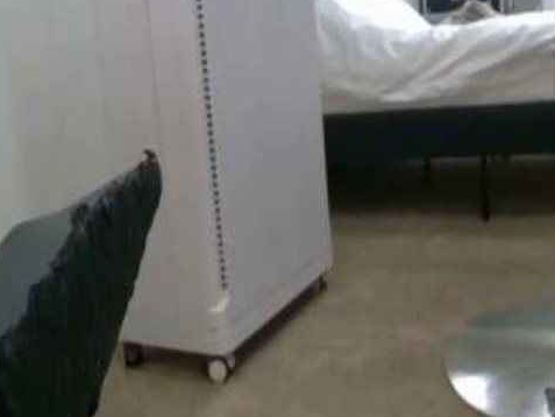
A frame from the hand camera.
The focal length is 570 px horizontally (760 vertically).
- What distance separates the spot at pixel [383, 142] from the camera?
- Approximately 2.091 m.
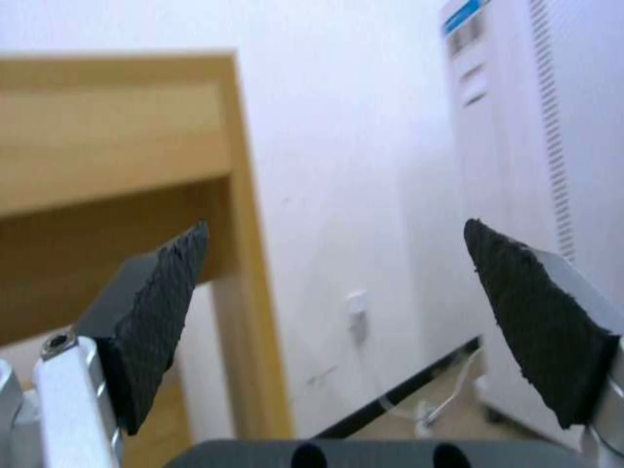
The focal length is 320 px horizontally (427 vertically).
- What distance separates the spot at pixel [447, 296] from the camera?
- Approximately 1.325 m.
